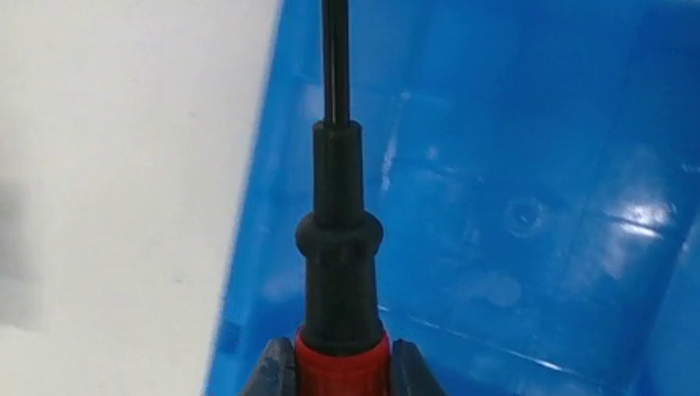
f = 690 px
If you measured straight from the surface at (x=322, y=209) to the surface at (x=189, y=385) with a ruler, what would you get?
(A) 44.2 cm
(B) 16.9 cm
(C) 27.4 cm
C
Camera distance of the surface at (x=89, y=84)?
(A) 18.8 cm
(B) 37.8 cm
B
Roughly how far is the surface at (x=623, y=297) from the surface at (x=344, y=152) in the actual scene?
(A) 36.9 cm
(B) 19.9 cm
B
how far away is the surface at (x=344, y=152) from the camera in this shot
(A) 11.6 cm
(B) 18.4 cm
A
What's the depth to the surface at (x=507, y=200)?
(A) 28.6 cm
(B) 53.6 cm
(C) 15.3 cm
A
camera to the surface at (x=369, y=319) longer than camera to the surface at (x=623, y=297)?
(A) Yes
(B) No
B
quick q: the surface at (x=322, y=209) under 20 cm from the cam?
(A) No
(B) Yes
B
At what distance from the camera does the surface at (x=189, y=385) appear?
(A) 131.8 cm
(B) 68.9 cm
(C) 251.8 cm
(D) 36.1 cm
D
